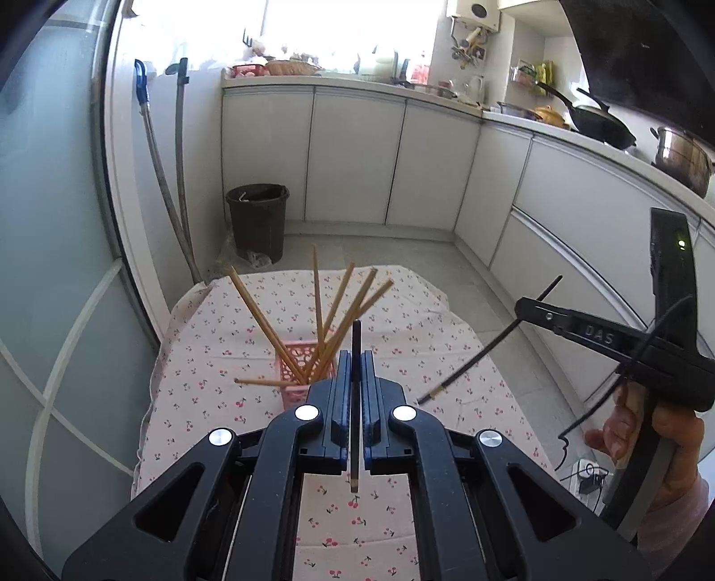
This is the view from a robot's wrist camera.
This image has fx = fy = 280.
**Who's closer to the camera, the spot at pixel (359, 154) or the spot at pixel (550, 185)? Answer in a sentence.**
The spot at pixel (550, 185) is closest.

**camera to the pink basket distance pls
Tell me briefly.**
Roughly 36.7 cm from the viewpoint.

